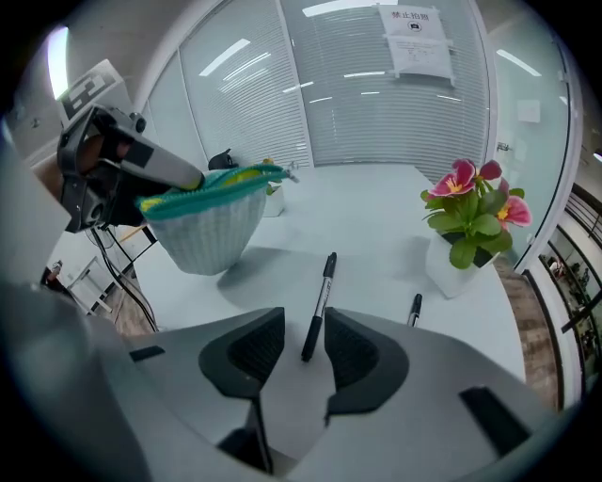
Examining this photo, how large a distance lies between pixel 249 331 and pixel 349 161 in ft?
3.060

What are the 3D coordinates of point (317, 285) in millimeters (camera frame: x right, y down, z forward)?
(17, 62, 184)

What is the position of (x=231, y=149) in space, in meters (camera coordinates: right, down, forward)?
(-0.608, -0.753, 0.999)

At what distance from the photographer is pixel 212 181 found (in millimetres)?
118

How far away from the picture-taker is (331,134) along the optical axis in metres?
0.721

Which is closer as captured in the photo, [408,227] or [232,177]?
[232,177]

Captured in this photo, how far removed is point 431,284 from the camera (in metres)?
0.144

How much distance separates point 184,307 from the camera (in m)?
0.181

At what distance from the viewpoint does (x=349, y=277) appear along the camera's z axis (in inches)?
7.30

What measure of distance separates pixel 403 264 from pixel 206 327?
232 mm

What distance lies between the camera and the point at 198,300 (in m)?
0.190

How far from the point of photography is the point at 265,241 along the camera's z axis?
29.0 cm

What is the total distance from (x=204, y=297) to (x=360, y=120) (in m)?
0.975

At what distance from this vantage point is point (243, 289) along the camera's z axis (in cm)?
19.9

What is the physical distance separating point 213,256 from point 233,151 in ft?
4.071

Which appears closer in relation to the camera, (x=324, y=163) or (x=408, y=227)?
(x=408, y=227)

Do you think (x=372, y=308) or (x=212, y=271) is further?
(x=212, y=271)

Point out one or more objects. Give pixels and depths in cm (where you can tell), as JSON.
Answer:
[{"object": "table", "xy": [376, 217], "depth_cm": 28.5}, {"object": "pink flower pot", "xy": [470, 227]}, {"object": "black pen", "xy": [319, 306], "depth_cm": 15.8}]
